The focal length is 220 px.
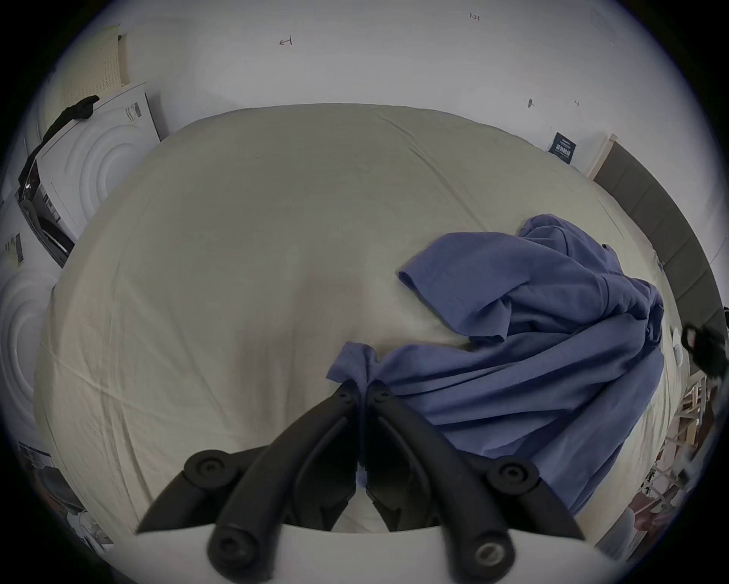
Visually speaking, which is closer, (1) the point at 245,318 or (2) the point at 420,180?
(1) the point at 245,318

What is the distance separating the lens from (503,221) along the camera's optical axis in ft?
0.71

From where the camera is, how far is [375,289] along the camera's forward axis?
15.8 cm

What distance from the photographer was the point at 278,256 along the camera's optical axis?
16.8 cm

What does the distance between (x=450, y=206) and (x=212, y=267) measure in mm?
248

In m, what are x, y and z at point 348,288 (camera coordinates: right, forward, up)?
(-0.012, 0.157, 0.004)

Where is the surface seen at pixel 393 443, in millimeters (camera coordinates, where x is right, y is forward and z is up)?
(10, 65, -55)

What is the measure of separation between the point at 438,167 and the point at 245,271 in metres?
0.28

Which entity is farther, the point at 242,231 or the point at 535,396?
the point at 242,231

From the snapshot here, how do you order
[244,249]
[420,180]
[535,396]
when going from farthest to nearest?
[420,180]
[244,249]
[535,396]

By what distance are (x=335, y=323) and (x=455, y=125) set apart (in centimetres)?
63.5

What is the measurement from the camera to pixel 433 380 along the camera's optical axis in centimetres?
12.2

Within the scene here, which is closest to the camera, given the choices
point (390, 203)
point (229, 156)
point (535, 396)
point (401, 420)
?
point (401, 420)

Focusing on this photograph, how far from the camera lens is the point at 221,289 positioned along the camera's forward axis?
0.489ft

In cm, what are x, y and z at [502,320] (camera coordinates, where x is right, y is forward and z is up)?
(9.6, 13.1, -1.9)

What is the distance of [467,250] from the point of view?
15.8cm

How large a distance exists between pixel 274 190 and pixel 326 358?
0.20 m

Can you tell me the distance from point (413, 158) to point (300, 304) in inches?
10.64

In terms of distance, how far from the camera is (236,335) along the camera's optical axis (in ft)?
0.43

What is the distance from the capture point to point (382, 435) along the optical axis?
73 mm

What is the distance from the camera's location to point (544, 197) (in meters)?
0.28

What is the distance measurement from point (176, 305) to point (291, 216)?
0.445 feet
